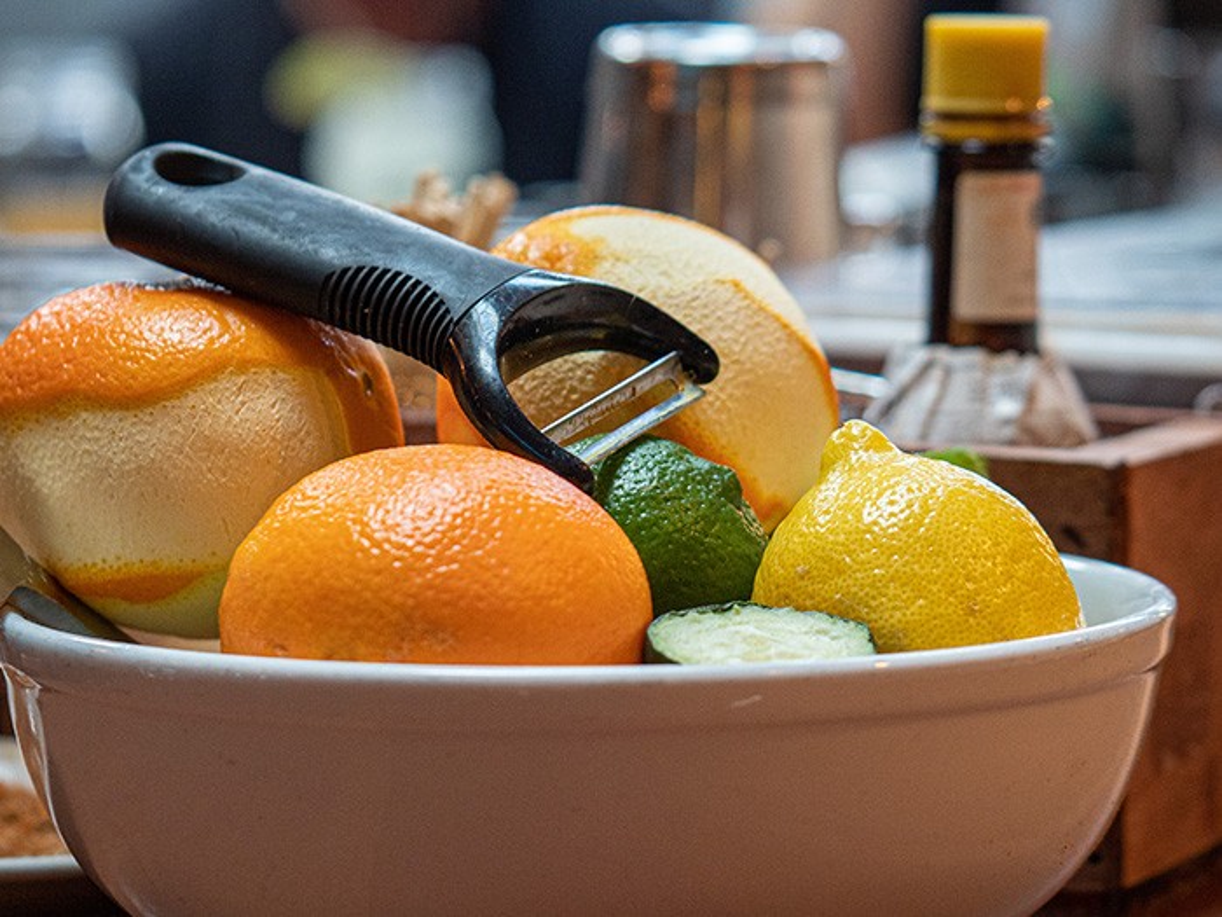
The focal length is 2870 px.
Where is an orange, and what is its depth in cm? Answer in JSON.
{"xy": [437, 566], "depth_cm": 52.0}
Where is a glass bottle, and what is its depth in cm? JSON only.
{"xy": [987, 175], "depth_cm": 78.8}
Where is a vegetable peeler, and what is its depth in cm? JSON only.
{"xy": [407, 290], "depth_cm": 57.8}
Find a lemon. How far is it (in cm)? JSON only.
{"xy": [913, 551], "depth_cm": 55.1}
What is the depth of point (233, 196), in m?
0.606
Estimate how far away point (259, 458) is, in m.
0.576
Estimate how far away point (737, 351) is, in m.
0.622
